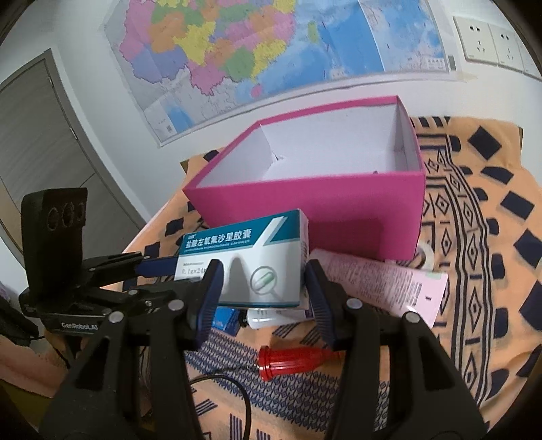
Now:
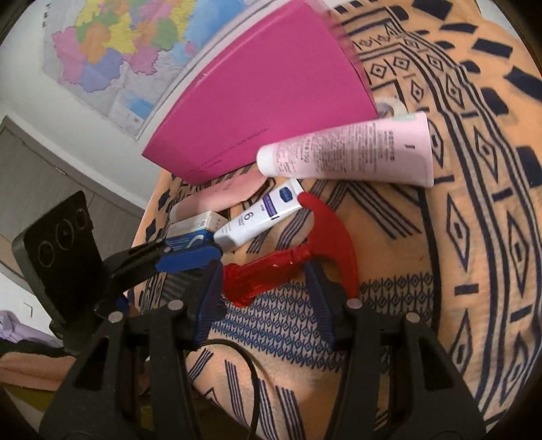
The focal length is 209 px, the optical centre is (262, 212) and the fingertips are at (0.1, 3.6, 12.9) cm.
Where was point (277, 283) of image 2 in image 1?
[299, 369]
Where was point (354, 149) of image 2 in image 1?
[391, 289]
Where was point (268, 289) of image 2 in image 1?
[290, 372]
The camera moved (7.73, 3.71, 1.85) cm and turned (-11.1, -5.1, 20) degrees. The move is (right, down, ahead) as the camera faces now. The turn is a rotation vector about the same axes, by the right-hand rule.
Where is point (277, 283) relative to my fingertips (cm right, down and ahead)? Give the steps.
Same point in image 1: (299, 369)
Lens distortion: too large to triangulate
Estimated depth ≈ 13.6 cm
Right of the camera ≈ 1.0 cm
Down from the camera ≈ 4.8 cm
Offset = (right, down, depth) - fingertips = (1.0, 4.8, 13.6) - (0.1, 3.6, 12.9) = (0.9, 1.2, 0.7) cm
Between the fingers? maybe
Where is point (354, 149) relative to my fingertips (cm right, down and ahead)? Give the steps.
Same point in image 1: (391, 289)
Lens distortion: too large to triangulate
Estimated depth ≈ 12.6 cm
Right of the camera ≈ 6.2 cm
Down from the camera ≈ -4.2 cm
Offset = (right, down, depth) - fingertips = (6.2, -4.2, 12.6) - (0.1, 3.6, 12.9) = (6.1, -7.8, -0.3) cm
Between the fingers? no
